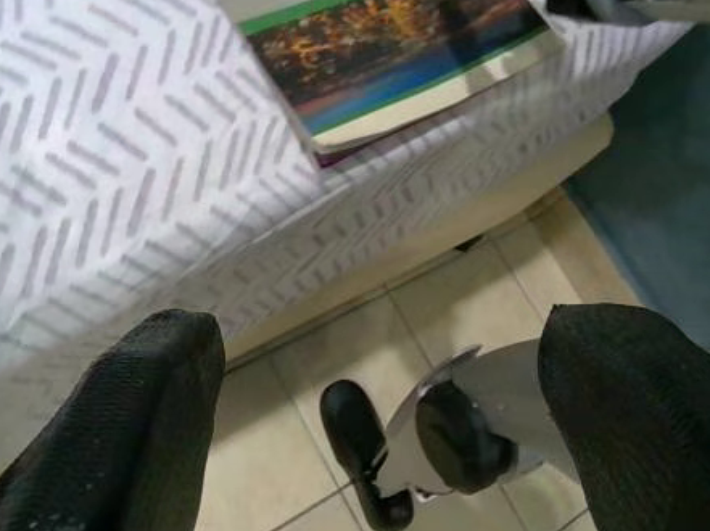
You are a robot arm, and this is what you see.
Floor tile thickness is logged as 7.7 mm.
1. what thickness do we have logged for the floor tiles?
The floor tiles are logged as 7.7 mm thick.
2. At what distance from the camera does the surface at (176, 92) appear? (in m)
approximately 0.365 meters
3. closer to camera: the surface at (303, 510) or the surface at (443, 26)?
the surface at (443, 26)
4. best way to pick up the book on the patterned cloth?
Grip it by the overhanging edge
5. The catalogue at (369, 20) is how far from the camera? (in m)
approximately 0.412 meters
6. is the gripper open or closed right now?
The gripper is open.
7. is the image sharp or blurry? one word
Blurry
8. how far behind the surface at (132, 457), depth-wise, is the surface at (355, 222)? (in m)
approximately 0.408 meters
